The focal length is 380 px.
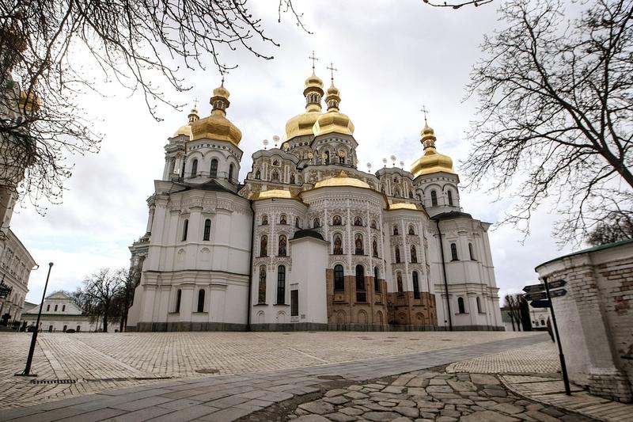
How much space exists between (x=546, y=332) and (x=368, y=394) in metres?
26.1

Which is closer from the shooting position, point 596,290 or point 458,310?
point 596,290

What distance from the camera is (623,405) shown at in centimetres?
561

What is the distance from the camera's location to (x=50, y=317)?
68.1 meters

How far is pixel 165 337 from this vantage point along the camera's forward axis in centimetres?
2009

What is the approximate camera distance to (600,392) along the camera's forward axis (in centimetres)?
604

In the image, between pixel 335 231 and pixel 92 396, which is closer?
pixel 92 396

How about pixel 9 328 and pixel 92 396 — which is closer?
pixel 92 396

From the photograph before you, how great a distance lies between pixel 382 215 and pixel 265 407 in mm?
30584

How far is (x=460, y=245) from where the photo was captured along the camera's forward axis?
39.2m

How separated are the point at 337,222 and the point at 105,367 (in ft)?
77.3

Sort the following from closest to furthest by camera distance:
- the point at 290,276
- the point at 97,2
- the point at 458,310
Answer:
the point at 97,2 < the point at 290,276 < the point at 458,310

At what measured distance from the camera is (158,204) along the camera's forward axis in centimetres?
3077

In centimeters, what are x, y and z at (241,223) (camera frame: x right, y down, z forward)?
(-631, 107, 3178)

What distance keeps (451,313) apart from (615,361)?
3303 cm

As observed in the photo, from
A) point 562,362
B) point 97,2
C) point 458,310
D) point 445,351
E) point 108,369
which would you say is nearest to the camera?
point 97,2

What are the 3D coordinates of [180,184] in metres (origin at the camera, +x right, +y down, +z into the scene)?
(-12.47, -2.47, 34.59)

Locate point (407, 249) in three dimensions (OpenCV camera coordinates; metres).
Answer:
(8.37, 3.51, 34.78)

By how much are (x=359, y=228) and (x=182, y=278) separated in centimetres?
1455

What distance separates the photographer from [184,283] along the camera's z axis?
28.5 m

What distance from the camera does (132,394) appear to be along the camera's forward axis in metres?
5.72

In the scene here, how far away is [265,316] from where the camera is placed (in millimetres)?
29344

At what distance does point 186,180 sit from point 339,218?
619 inches
